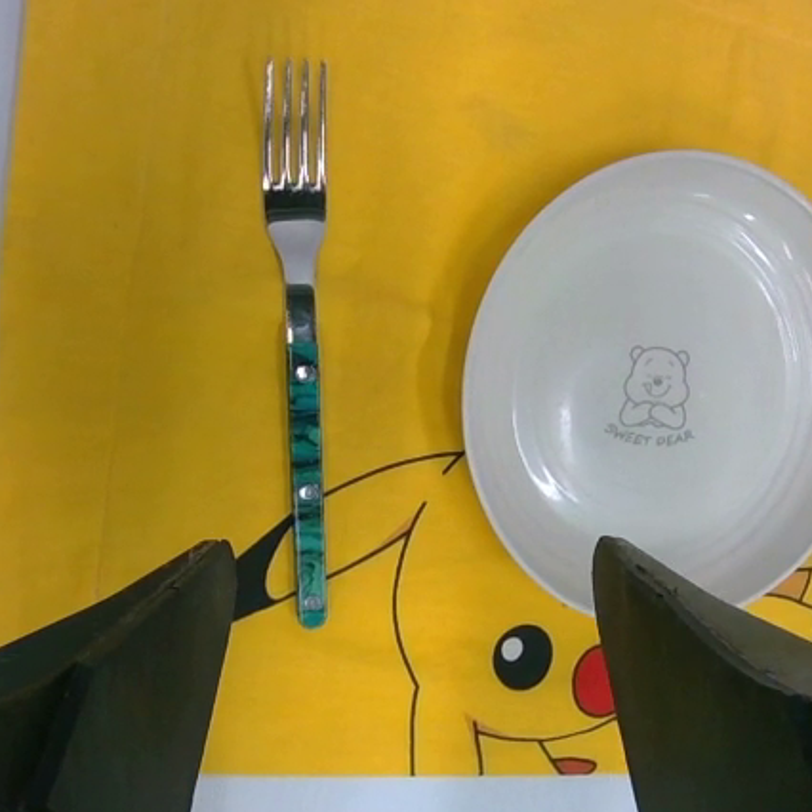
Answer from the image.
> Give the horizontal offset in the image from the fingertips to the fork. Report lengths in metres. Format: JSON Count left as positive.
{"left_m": 0.044}
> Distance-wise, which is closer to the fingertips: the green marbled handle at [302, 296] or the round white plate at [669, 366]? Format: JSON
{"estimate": "green marbled handle"}
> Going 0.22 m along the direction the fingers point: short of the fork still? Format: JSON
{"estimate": false}
